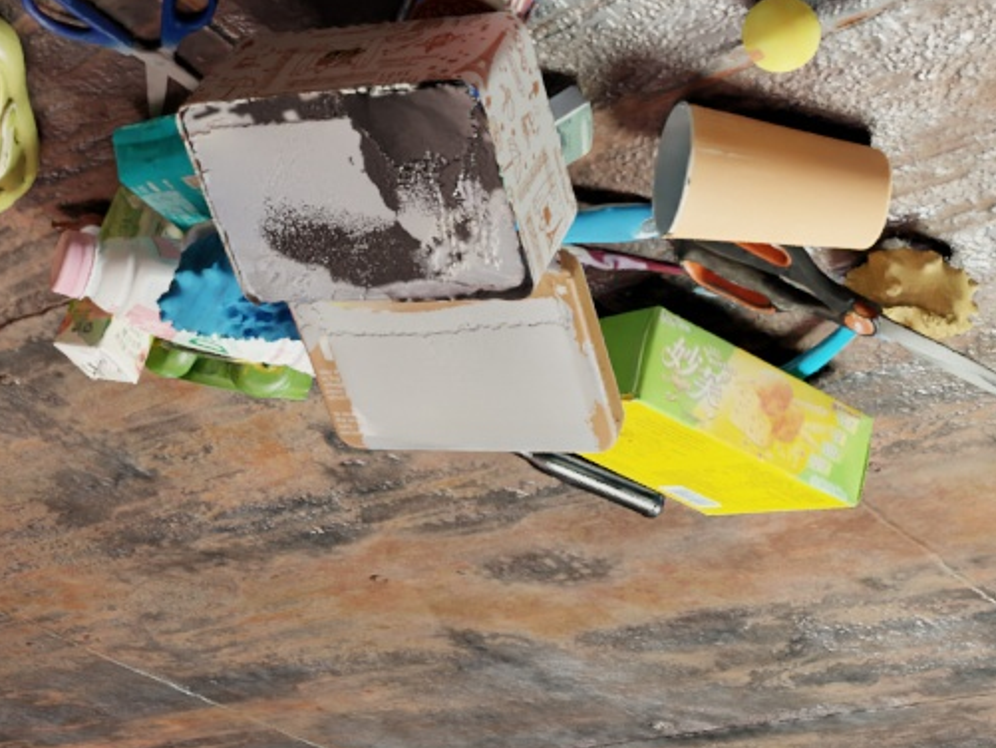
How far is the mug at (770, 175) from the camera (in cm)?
104.7
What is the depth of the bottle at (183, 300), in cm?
115.5
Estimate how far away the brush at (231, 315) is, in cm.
110.5
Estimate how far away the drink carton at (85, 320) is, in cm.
120.1
